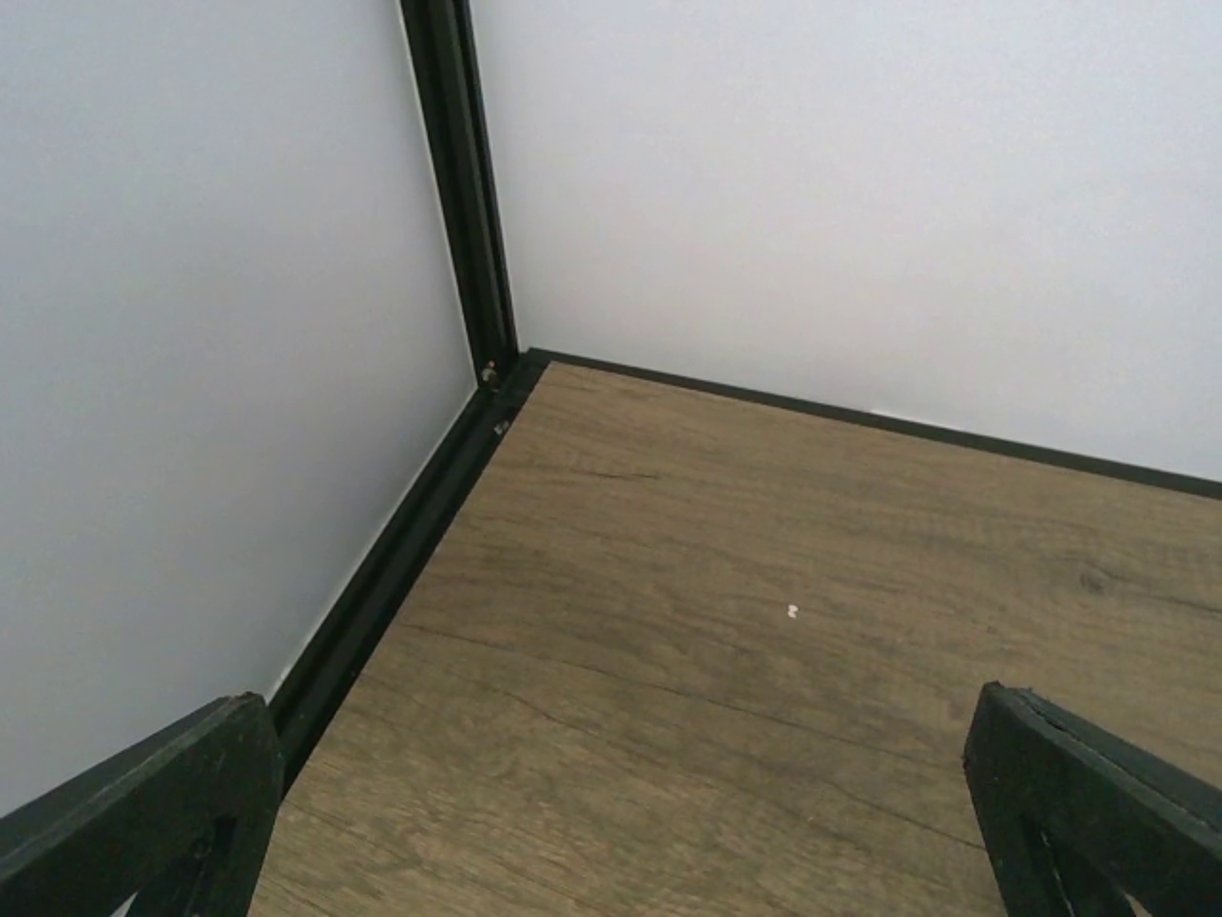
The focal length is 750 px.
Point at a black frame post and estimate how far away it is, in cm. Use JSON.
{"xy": [430, 46], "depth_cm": 44.3}
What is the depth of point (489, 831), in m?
0.346
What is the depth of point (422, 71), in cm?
45.3
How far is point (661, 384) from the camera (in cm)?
55.7
